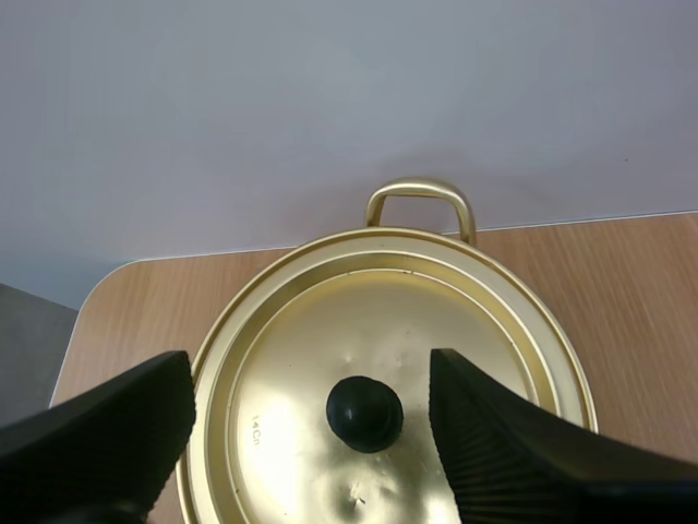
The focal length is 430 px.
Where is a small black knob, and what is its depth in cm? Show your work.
Pixel: (365, 413)
Endpoints: (336, 384), (393, 441)
Size in pixels = √((393 − 336)² + (441 − 384)²) = 81 px
Actual size ≈ 3.0 cm
Depth = focal length × actual size / size in pixels = 430 × 3.0 / 81 = 15.9 cm
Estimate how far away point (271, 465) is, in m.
0.173
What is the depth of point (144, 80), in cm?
17.0
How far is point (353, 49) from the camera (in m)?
0.157
